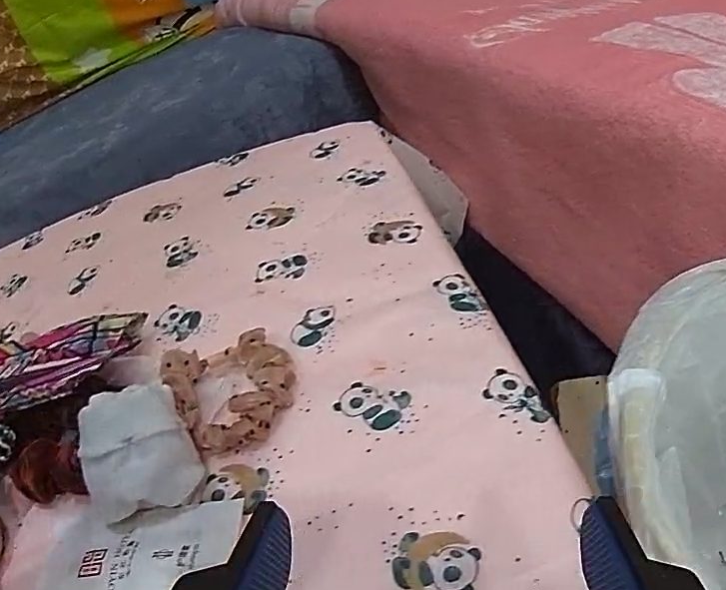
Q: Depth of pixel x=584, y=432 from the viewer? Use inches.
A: Close to 20.6 in.
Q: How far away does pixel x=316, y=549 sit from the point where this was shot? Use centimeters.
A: Maybe 24.2 cm.
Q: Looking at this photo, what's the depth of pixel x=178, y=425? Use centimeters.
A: That's 26.4 cm.
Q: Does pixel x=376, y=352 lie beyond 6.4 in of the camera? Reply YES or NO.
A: YES
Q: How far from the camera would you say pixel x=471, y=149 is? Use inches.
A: Pixel x=471, y=149 sits about 24.3 in away.
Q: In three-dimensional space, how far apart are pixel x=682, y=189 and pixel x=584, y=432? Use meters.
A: Around 0.241 m, point to point.
